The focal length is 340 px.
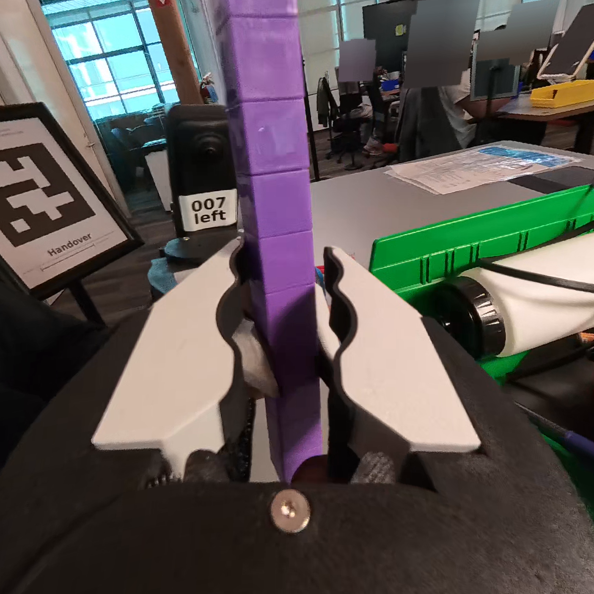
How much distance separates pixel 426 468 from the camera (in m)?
0.063

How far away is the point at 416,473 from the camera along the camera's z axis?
2.59 inches

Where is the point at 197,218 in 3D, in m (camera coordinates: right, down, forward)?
(-0.071, -0.057, 0.237)

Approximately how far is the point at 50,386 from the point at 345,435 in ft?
1.102

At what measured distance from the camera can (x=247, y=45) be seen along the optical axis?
8.7 centimetres

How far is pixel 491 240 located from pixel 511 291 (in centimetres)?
6.9

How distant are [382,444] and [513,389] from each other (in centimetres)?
23.9

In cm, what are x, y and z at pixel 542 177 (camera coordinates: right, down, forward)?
(43.1, -21.5, 59.5)

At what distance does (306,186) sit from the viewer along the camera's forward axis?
4.25 inches

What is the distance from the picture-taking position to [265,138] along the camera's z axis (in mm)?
98

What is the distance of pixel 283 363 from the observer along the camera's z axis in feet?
0.431

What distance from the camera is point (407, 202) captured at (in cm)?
61.2

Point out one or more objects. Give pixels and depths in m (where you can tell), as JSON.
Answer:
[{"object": "bar", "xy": [267, 134], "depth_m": 0.097}, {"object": "white cylinder", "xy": [588, 275]}]

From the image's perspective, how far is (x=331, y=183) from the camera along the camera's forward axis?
0.797 metres

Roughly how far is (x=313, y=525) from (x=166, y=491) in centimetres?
2.3
